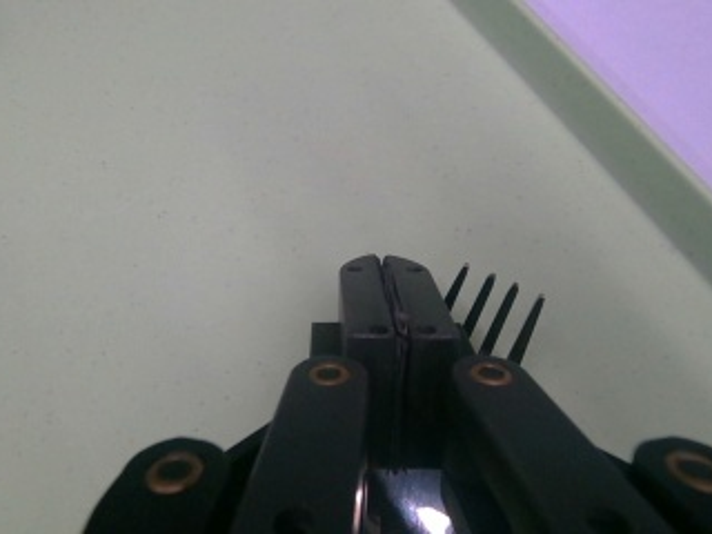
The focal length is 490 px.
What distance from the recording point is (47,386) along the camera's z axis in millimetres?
120

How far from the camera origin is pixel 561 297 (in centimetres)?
12.4

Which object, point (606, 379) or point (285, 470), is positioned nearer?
point (285, 470)

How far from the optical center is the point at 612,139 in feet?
0.43

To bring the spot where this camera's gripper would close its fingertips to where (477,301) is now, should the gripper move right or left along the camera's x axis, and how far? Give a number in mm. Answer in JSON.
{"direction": "right", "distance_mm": 26}

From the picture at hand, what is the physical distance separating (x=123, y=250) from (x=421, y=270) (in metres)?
0.09

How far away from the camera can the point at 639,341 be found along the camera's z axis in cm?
11.9

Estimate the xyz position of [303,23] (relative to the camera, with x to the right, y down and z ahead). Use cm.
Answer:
(-1.7, -8.0, 15.8)

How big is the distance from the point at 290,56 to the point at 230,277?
75 millimetres

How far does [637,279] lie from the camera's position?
12.4cm

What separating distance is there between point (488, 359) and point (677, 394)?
0.07 meters

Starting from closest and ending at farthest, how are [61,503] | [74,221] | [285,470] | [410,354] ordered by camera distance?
[285,470], [410,354], [61,503], [74,221]

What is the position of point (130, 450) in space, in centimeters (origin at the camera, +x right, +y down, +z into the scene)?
(-5.5, 4.4, 11.4)

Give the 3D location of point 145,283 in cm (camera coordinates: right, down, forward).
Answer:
(-5.7, 0.4, 12.8)

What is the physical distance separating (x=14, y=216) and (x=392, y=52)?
124 mm

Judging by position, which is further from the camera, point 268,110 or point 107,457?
point 268,110

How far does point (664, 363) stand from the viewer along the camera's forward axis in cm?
11.7

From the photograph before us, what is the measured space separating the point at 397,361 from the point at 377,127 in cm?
8.7

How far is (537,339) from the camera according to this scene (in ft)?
0.40

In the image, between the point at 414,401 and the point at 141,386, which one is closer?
the point at 414,401

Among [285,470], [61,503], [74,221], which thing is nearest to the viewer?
[285,470]

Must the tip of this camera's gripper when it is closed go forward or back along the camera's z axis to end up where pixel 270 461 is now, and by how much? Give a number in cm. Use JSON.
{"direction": "back", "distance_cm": 6.0}

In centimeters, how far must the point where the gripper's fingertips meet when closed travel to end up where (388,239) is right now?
2.3

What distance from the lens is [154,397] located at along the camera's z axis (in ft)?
0.39

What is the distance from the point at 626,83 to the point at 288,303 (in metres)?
0.12

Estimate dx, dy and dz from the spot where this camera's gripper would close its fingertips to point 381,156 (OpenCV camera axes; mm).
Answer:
(3, -38, 27)

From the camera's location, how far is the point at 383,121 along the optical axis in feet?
0.47
